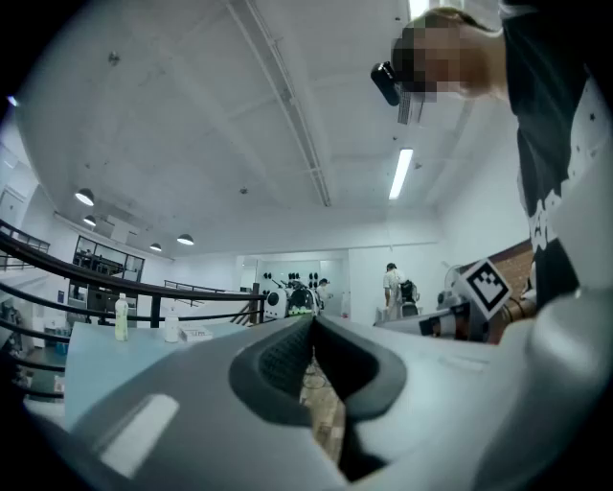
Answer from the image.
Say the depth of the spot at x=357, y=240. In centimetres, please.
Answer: 362.7 centimetres
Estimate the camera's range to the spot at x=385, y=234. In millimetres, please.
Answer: 3480 millimetres
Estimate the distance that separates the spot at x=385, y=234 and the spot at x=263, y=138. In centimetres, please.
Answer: 351.1 centimetres
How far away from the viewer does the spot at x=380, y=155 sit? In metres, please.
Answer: 2.440 metres
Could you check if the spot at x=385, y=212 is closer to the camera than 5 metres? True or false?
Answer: True
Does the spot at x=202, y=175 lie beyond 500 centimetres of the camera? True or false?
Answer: False
